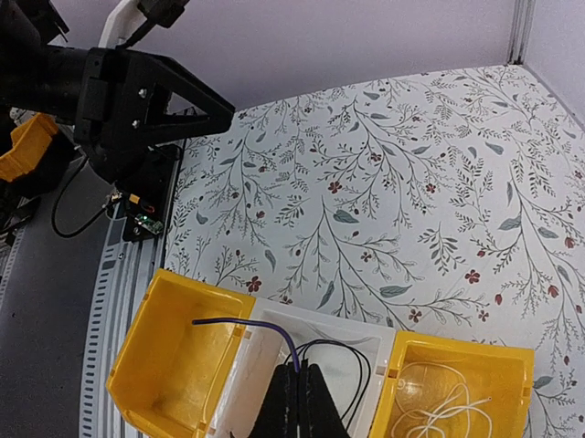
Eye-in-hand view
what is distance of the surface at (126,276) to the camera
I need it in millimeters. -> Close to 405 mm.
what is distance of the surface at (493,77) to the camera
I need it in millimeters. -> Close to 468 mm.
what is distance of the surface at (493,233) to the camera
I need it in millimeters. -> Close to 317 mm.
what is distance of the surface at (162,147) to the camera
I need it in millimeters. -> Close to 522 mm.
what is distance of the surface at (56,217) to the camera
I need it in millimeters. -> Close to 539 mm.
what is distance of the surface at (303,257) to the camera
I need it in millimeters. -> Close to 362 mm.
